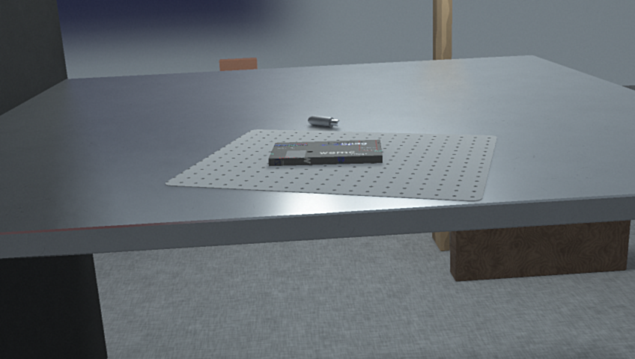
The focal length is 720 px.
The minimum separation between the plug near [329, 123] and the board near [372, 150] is 12 centimetres.
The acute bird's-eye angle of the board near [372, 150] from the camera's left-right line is 3°.
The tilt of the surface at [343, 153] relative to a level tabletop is 2°.
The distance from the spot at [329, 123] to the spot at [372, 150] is 20 centimetres.
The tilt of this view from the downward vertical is 73°.
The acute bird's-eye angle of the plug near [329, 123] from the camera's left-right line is 35°.
